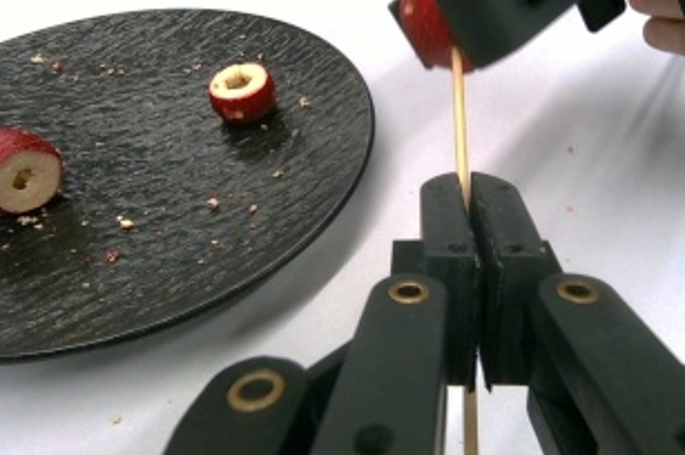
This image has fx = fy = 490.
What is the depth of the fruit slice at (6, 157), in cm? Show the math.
Physical size ~ 3.1 cm
Edges: (6, 128), (6, 213)
Size in pixels = 213 - 128 = 85 px
Distance = focal length * physical size / size in pixels = 490 * 3.1 / 85 = 17.9 cm
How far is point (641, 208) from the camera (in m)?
0.215
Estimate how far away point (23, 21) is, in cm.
30.4
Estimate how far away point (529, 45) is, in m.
0.311
